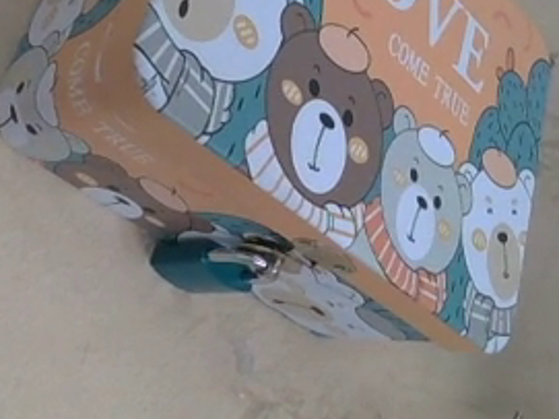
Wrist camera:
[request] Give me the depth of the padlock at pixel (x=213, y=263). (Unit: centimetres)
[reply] I'd say 25.4 cm.
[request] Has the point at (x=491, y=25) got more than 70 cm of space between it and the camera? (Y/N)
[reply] N
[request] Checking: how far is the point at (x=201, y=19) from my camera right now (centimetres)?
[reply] Depth: 19.2 cm.
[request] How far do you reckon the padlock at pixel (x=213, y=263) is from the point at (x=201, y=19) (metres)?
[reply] Close to 0.088 m.
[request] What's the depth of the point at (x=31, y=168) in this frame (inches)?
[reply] It's roughly 9.3 in from the lens.
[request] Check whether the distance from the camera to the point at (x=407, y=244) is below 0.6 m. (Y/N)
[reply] Y
